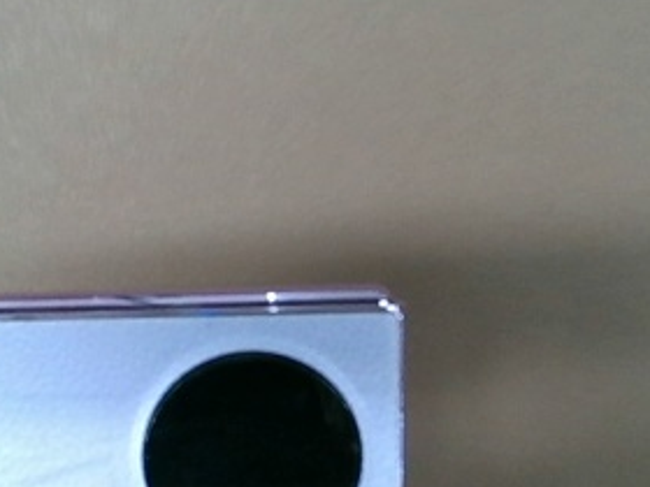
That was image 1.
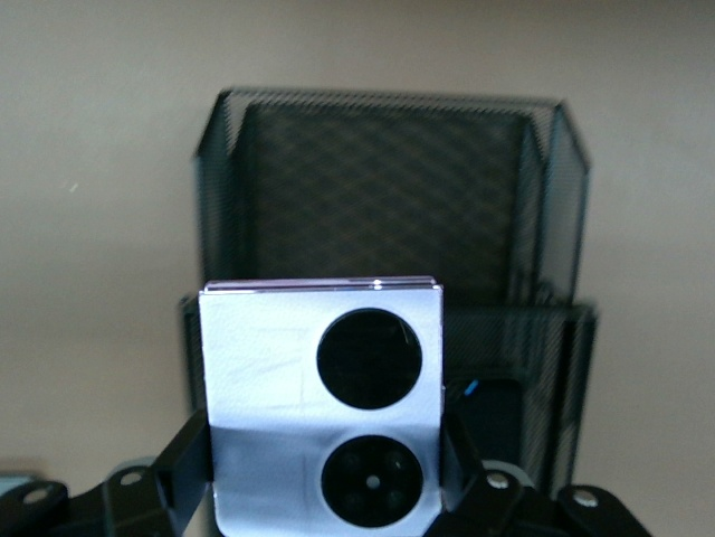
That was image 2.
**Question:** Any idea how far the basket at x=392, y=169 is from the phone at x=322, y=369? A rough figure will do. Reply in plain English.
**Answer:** A straight line from the basket at x=392, y=169 to the phone at x=322, y=369 would be 28 centimetres long.

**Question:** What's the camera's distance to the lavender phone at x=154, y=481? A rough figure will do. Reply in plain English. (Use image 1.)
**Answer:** The distance between the lens and the lavender phone at x=154, y=481 is 13 centimetres.

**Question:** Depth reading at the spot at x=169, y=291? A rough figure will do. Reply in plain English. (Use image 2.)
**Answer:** The camera sees the spot at x=169, y=291 at a depth of 41 centimetres.

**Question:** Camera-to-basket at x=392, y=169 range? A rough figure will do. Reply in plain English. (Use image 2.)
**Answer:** The camera is separated from the basket at x=392, y=169 by 38 centimetres.

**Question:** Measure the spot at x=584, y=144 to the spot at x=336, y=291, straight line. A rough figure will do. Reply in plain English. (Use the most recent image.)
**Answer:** The distance separating the spot at x=584, y=144 and the spot at x=336, y=291 is roughly 35 centimetres.

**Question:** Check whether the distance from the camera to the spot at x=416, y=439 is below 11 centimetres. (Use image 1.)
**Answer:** No.

